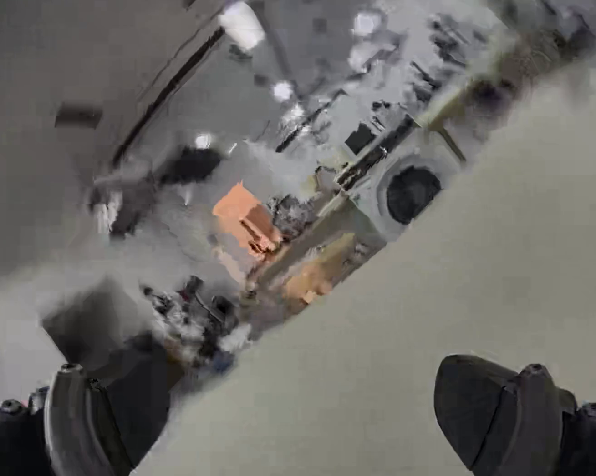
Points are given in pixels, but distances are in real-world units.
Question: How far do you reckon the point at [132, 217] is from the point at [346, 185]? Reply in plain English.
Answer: The 3D distance between the point at [132, 217] and the point at [346, 185] comes to 5.90 m.

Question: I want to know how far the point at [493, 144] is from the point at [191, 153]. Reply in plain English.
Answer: The distance from the point at [493, 144] to the point at [191, 153] is 5.54 m.

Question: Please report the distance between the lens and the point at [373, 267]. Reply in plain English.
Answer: From where the picture was taken, the point at [373, 267] is about 0.87 m away.

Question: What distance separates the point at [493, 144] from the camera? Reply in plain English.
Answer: Measured from the camera, the point at [493, 144] is 0.78 m away.

